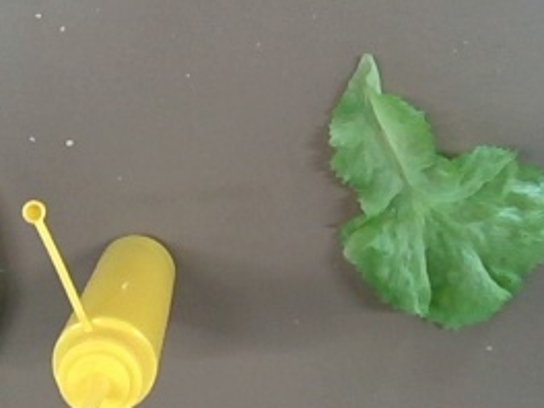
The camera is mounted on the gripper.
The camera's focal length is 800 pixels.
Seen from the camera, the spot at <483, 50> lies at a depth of 18.6 inches.
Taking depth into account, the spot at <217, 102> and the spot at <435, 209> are 5.6 inches apart.
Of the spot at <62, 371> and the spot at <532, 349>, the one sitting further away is the spot at <532, 349>.
